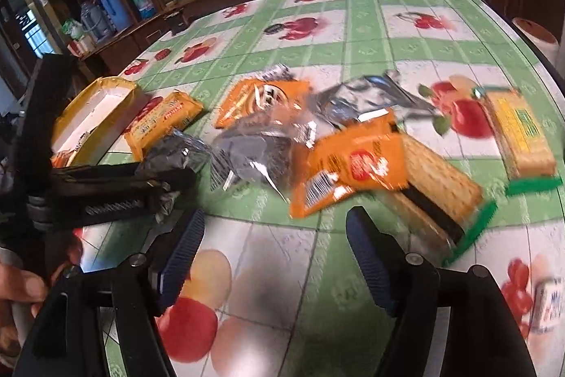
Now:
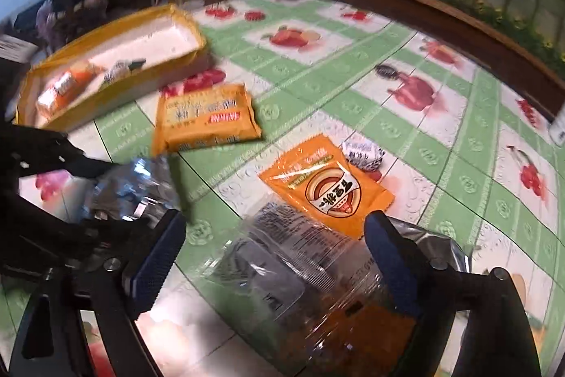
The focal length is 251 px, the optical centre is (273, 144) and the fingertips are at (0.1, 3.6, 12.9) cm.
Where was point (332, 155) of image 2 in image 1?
[251, 84]
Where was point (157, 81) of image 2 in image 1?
[116, 128]
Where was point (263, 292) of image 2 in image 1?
[245, 157]
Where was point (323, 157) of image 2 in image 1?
[246, 89]
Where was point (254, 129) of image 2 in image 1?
[197, 105]
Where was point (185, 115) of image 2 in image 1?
[147, 127]
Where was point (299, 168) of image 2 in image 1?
[235, 103]
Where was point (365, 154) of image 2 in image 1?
[274, 71]
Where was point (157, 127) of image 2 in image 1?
[132, 149]
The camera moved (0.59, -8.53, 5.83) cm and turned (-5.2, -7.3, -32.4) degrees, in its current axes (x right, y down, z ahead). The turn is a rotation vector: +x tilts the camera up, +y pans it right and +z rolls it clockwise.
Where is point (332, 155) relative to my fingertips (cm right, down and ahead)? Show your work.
Match in image 1: (251, 84)
Lens distortion: small
With the camera's turn undone = (251, 84) rotated by (5.2, 7.3, 32.4) degrees = (324, 66)
Shift in y = 66 - 155 = -89 px
Pixels from centre = 66 - 144 = -78 px
Depth = (focal length * move down - pixels from centre * move ahead) / shift = (251 * (-8.53) - (-78) * 5.83) / (-89) = (-2141.03 - (-454.74)) / (-89) = -1686.29 / (-89) = 18.9 cm
Right of the camera = (x - centre x) * depth / focal length = (332 - 273) * 18.9 / 251 = 4.4 cm
Down from the camera = (y - centre y) * depth / focal length = (155 - 144) * 18.9 / 251 = 0.8 cm
From the fingertips = (right, down, depth) - fingertips = (4.4, 0.8, 18.9) - (0.1, 3.6, 12.9) = (4.3, -2.8, 6.0) cm
Between the fingers? no
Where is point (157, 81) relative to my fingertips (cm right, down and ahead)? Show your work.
Match in image 1: (116, 128)
Lens distortion: too large to triangulate
Depth by eye ~ 27.3 cm
Right of the camera ~ -14.0 cm
Down from the camera ~ -7.5 cm
From the fingertips = (right, down, depth) - fingertips = (-14.0, -7.5, 27.3) - (0.1, 3.6, 12.9) = (-14.1, -11.1, 14.4) cm
Between the fingers? no
